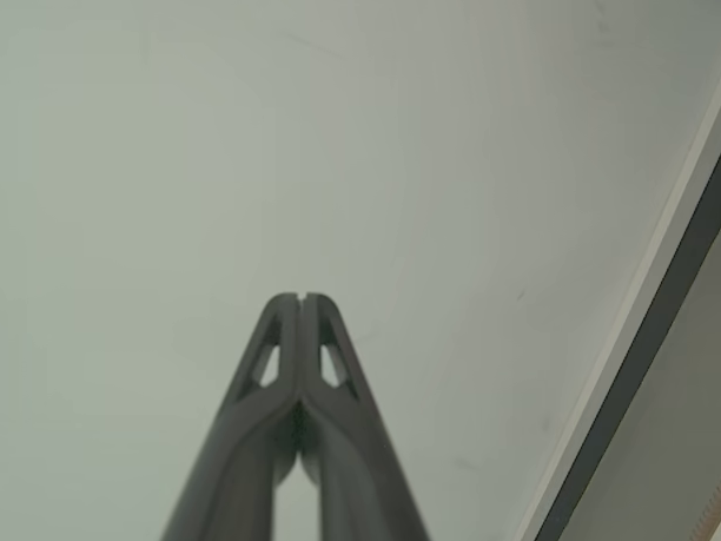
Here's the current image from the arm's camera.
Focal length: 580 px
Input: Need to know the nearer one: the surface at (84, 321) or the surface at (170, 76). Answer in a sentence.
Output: Comparing how far the surface at (84, 321) and the surface at (170, 76) are from the camera, the nearer is the surface at (170, 76).
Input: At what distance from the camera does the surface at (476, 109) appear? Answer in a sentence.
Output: Relative to the camera, the surface at (476, 109) sits at a depth of 557 mm.
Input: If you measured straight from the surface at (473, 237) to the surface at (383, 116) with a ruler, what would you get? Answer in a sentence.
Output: The distance of the surface at (473, 237) from the surface at (383, 116) is about 168 mm.
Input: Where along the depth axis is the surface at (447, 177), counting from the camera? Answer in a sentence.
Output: Measured from the camera, the surface at (447, 177) is 587 mm away.
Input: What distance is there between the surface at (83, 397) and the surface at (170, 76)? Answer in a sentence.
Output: The surface at (170, 76) lies at a distance from the surface at (83, 397) of about 405 mm.
